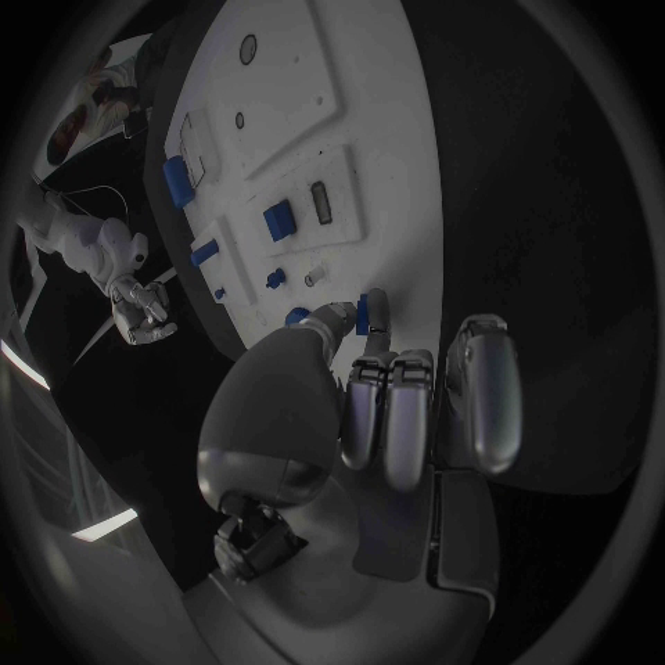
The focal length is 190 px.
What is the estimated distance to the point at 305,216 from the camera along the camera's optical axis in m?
0.130

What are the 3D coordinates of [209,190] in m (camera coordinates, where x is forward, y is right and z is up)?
(0.186, -0.163, 0.149)

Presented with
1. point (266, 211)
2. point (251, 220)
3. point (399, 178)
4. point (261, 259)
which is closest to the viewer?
point (399, 178)

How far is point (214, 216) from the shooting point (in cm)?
21.0

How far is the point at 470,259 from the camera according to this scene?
96 millimetres

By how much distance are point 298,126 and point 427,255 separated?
0.355ft

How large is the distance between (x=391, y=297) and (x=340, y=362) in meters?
0.101

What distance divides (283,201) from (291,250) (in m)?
0.036

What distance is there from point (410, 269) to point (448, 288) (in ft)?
0.094

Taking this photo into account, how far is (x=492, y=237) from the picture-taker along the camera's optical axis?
0.081 metres

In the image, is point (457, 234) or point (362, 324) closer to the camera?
point (457, 234)

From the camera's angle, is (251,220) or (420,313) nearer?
(420,313)

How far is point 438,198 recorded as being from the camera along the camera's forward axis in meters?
0.086

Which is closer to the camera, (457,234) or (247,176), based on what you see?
(457,234)

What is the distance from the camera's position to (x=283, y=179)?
121 millimetres

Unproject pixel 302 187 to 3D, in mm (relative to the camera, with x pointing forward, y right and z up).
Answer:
(118, -23, 83)

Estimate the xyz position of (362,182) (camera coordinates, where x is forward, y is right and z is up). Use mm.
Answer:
(105, 17, 77)

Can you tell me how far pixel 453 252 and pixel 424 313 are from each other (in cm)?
4.2

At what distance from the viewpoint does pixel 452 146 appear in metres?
0.068

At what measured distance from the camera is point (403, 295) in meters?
0.132

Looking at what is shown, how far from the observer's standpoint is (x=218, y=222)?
0.192 meters

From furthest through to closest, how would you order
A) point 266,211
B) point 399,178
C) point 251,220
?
point 251,220, point 266,211, point 399,178

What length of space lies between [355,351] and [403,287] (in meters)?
0.081
